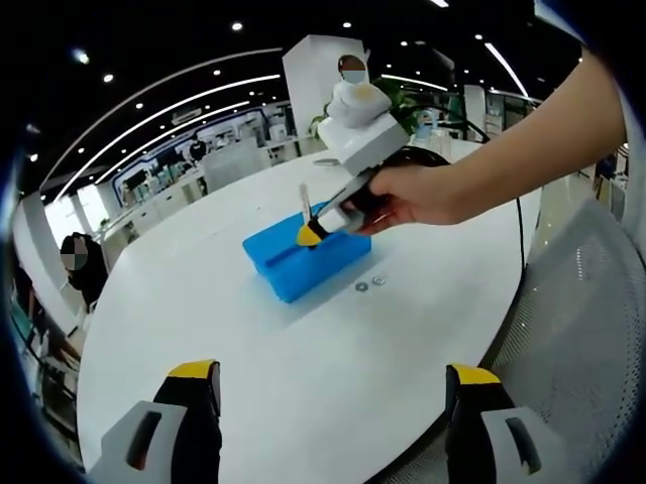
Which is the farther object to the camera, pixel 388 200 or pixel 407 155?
pixel 388 200

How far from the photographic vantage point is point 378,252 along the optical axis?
32.1cm

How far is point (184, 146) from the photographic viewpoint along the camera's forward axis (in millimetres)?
3233

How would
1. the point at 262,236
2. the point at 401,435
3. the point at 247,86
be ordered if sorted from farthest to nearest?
the point at 247,86 → the point at 262,236 → the point at 401,435

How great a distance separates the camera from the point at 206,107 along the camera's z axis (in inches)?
117.98

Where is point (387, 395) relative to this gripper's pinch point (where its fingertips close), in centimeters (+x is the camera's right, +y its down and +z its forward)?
(4.3, 6.3, 4.3)

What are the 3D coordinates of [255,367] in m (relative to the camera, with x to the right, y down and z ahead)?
(-0.086, 0.117, 0.200)

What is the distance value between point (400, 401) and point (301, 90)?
323.6cm

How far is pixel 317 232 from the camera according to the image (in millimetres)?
240

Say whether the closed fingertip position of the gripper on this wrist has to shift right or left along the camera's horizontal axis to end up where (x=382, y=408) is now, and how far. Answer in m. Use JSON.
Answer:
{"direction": "right", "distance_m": 0.037}

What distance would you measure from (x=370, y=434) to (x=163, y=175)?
5117 millimetres

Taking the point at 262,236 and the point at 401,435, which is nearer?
the point at 401,435

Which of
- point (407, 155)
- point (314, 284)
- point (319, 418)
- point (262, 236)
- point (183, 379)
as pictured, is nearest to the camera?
point (183, 379)

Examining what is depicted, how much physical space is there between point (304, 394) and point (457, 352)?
0.16 meters

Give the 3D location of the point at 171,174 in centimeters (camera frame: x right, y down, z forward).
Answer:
(-346.0, -180.5, 324.6)

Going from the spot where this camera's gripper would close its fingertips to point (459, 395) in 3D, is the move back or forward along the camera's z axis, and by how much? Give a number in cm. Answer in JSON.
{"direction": "back", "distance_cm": 5.0}

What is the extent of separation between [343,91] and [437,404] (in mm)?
280

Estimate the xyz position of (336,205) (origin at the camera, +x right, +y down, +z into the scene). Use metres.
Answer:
(0.002, -0.054, 0.204)

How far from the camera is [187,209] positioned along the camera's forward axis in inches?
30.76

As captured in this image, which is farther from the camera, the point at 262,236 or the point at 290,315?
the point at 262,236

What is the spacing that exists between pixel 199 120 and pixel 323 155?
4316 millimetres

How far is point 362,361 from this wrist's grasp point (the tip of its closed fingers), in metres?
0.09

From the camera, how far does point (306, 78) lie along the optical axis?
6.550 feet

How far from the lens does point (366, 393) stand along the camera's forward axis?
164 mm

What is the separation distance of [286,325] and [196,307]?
174 millimetres

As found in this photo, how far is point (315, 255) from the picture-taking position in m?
0.26

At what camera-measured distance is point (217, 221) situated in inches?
21.93
